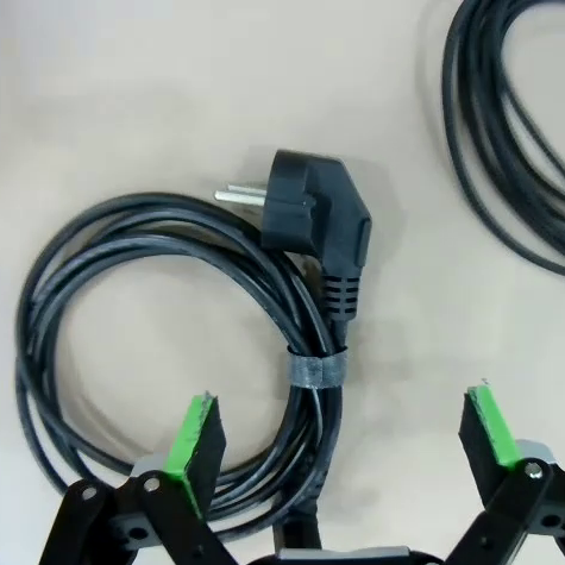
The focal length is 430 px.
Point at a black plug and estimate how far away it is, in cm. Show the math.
Position in the image: (315, 217)
Opposite edges: (288, 251), (355, 187)
Apparent size = √((355 - 288)² + (251 - 187)²) = 93 px
Actual size ≈ 3.2 cm
Depth = focal length × actual size / apparent size = 430 × 3.2 / 93 = 14.8 cm
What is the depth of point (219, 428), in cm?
13.4
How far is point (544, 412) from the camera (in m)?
0.190
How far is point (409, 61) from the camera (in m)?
0.161
